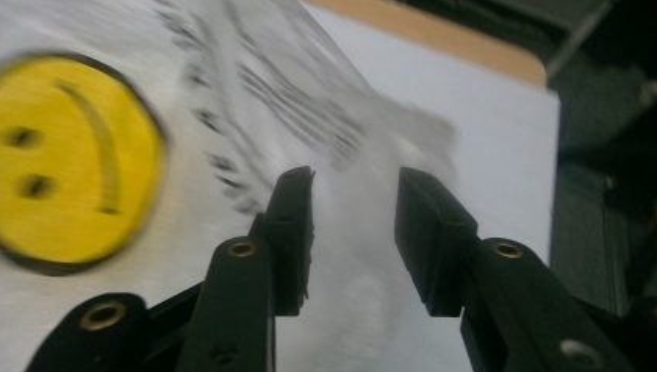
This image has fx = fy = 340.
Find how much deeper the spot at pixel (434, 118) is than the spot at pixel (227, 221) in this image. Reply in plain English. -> The depth of the spot at pixel (434, 118) exceeds that of the spot at pixel (227, 221) by 72 millimetres.
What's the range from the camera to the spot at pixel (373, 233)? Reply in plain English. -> Seen from the camera, the spot at pixel (373, 233) lies at a depth of 195 millimetres.
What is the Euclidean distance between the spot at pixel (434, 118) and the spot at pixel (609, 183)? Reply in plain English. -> The vector from the spot at pixel (434, 118) to the spot at pixel (609, 183) has a length of 1236 millimetres.
